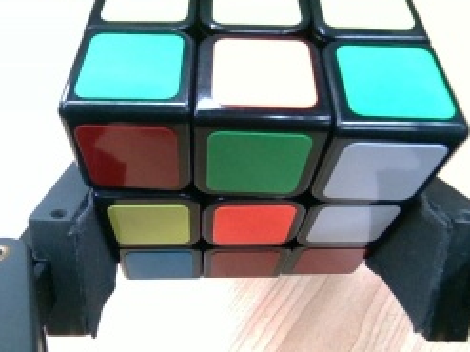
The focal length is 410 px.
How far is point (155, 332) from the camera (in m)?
0.180
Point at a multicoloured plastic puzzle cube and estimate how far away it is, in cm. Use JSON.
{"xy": [263, 118], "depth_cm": 5.4}
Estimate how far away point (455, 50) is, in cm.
24.9
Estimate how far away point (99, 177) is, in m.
0.067
